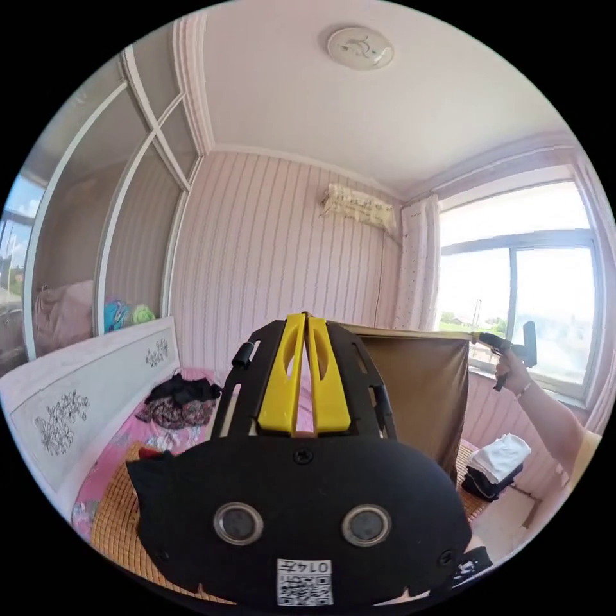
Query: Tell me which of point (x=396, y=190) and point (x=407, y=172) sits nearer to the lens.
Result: Point (x=407, y=172)
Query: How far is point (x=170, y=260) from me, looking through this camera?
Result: 1.37 m
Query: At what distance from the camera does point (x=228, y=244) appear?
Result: 1.56 m
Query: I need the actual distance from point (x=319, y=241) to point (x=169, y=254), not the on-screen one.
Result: 1.54 m
